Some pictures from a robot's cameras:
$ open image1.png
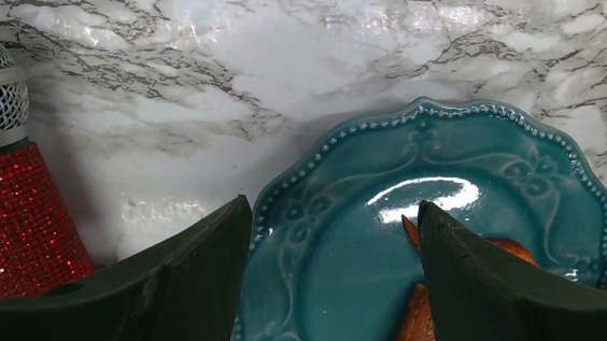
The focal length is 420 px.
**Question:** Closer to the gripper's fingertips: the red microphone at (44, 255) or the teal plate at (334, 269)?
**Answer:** teal plate

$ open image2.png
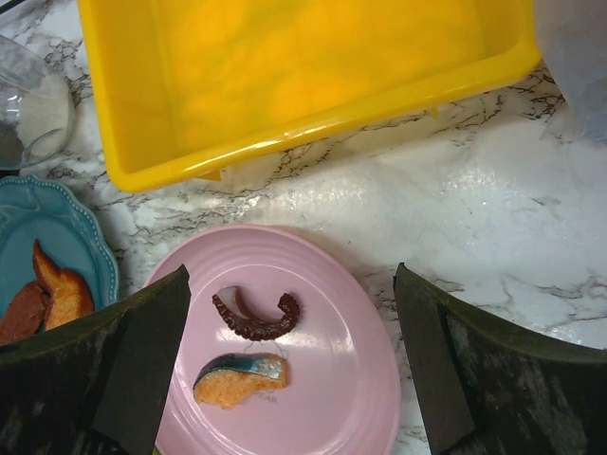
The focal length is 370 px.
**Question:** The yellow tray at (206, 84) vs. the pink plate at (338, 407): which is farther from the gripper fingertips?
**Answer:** yellow tray

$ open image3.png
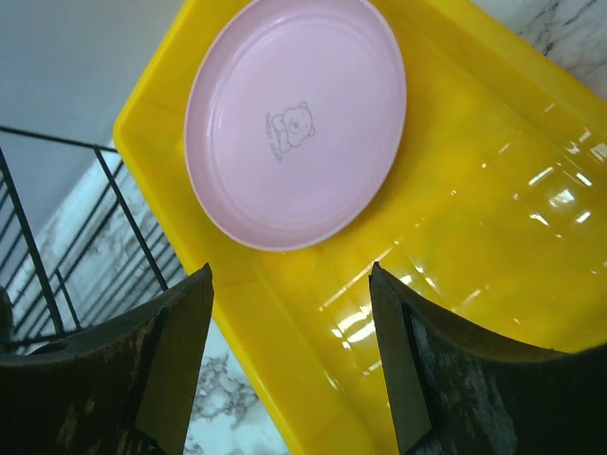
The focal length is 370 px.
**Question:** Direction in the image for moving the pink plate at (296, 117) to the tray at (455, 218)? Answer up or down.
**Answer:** down

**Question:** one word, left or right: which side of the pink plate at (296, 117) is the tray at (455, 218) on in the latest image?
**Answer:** right

